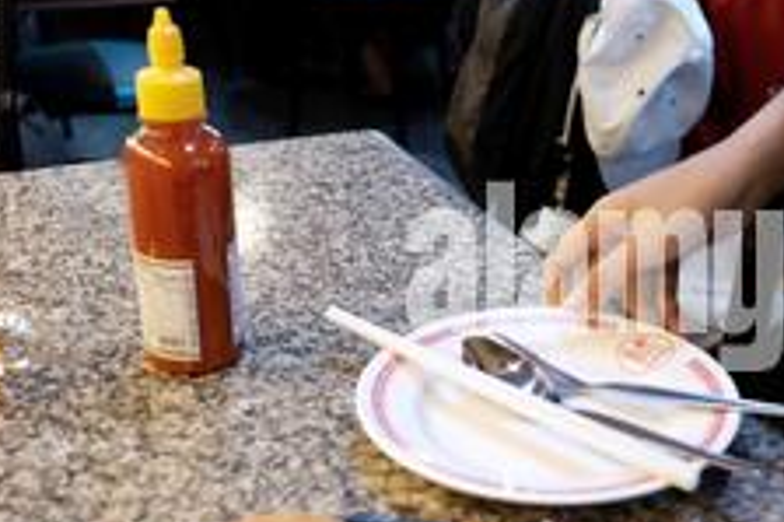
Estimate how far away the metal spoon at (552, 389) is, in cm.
87.8
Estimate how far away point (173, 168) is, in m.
0.852
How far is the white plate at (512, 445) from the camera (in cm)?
84.4
